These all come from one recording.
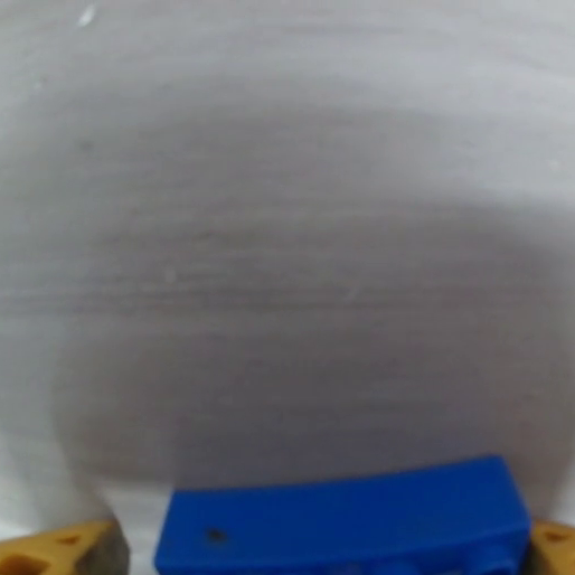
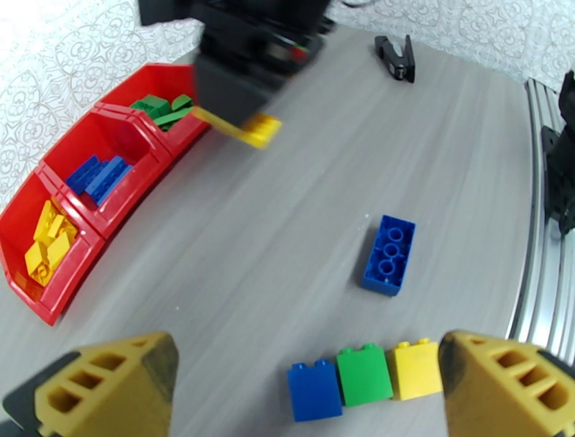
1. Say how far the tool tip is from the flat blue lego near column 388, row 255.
16.1 cm
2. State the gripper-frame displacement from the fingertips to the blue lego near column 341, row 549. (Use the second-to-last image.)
right 0.4 cm, then up 2.4 cm, then back 1.5 cm
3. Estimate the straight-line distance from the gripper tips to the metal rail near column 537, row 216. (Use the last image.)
32.7 cm
